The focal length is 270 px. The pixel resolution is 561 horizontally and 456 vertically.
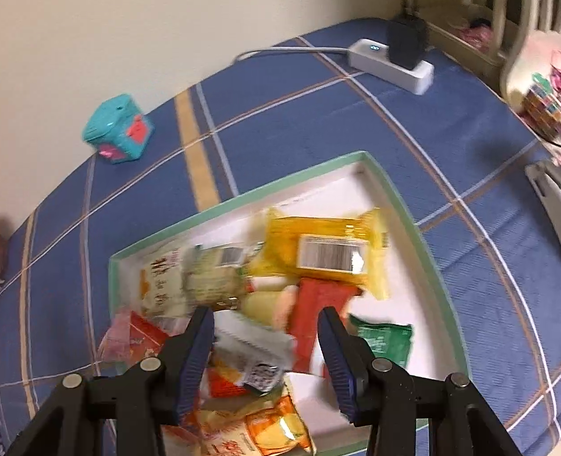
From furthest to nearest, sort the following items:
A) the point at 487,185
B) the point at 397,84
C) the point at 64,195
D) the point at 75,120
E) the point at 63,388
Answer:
the point at 64,195, the point at 75,120, the point at 397,84, the point at 487,185, the point at 63,388

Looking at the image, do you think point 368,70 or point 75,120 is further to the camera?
point 75,120

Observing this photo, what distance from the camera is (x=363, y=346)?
0.284 feet

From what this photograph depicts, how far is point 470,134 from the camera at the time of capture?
0.26m

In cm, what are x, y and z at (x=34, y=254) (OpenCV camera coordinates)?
(-49.0, 4.7, 38.2)

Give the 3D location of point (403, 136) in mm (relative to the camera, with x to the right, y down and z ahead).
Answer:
(141, -105, 279)

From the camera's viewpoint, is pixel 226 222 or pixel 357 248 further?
pixel 226 222

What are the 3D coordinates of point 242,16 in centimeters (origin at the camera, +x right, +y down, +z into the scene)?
(-5.7, -36.4, 36.6)

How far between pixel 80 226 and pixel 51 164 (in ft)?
0.69

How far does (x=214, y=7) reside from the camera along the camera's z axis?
0.34 meters

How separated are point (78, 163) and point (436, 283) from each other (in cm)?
62.6

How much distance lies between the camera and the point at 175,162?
34.9 cm

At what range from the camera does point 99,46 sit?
303mm

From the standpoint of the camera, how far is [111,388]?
0.06 metres

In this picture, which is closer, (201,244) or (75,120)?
(201,244)

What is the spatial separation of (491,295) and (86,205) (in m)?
0.56

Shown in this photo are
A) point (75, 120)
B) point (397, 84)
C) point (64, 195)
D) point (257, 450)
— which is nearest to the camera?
point (257, 450)

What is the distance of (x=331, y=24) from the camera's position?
423 mm

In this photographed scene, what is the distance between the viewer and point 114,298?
0.25 metres

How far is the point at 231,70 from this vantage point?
1.378 feet

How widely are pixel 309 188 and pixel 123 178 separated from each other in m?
0.29

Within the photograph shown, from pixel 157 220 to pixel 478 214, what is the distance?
0.36m

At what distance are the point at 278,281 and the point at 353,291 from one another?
0.06 meters
